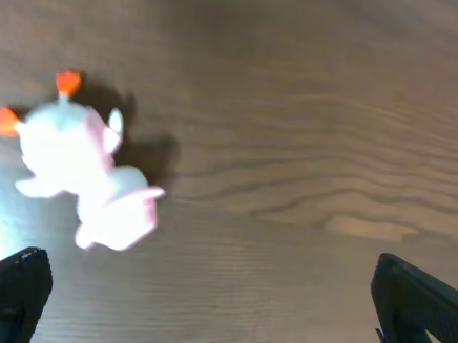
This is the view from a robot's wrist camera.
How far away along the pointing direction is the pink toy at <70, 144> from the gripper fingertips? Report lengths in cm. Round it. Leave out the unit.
11
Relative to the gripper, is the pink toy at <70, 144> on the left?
Yes
